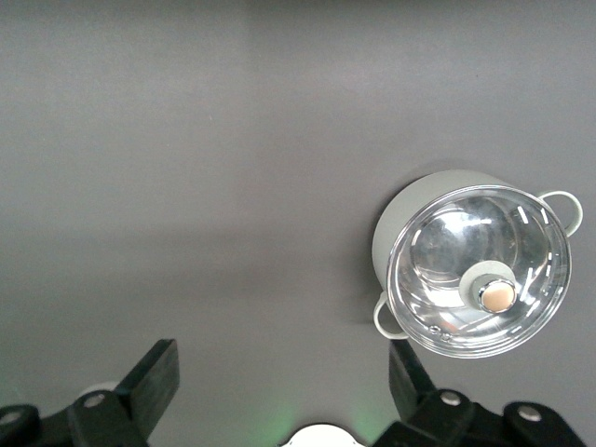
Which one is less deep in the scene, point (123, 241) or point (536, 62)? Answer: point (536, 62)
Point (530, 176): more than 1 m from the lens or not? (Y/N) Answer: N
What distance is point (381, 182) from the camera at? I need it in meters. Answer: 0.573
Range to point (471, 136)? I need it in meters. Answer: 0.549
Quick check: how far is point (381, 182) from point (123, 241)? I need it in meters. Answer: 0.445
